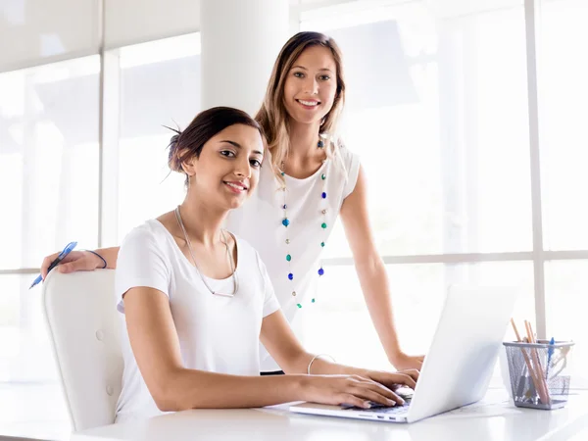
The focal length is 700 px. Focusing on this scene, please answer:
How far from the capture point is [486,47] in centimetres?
293

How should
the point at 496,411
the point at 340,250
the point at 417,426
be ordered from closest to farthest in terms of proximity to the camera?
the point at 417,426 → the point at 496,411 → the point at 340,250

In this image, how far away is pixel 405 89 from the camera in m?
3.11

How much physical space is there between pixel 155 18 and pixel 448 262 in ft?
6.51

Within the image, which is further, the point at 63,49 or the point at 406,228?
the point at 63,49

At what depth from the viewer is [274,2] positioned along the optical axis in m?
2.82

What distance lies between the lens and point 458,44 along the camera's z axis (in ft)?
9.83

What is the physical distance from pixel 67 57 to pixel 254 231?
245cm

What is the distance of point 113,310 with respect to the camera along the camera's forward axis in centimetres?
135

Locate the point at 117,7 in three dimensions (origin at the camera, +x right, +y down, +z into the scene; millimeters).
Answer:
(-966, -1164, 3795)

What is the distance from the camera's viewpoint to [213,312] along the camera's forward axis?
130 cm

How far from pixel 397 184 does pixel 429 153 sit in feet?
0.66

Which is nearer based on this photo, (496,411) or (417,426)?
(417,426)

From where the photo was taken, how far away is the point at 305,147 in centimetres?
187

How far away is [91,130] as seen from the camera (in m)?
3.78

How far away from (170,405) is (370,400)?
34 cm

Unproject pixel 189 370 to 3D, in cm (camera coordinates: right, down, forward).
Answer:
(-17, 25, 114)

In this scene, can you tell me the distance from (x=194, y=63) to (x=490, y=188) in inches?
65.9

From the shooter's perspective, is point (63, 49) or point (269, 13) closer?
point (269, 13)

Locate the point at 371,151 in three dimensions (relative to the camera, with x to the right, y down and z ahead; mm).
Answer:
(355, -315, 3170)

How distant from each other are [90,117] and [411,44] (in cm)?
178

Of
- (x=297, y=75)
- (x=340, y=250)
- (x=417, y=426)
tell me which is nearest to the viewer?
(x=417, y=426)

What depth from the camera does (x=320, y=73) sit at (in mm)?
1797
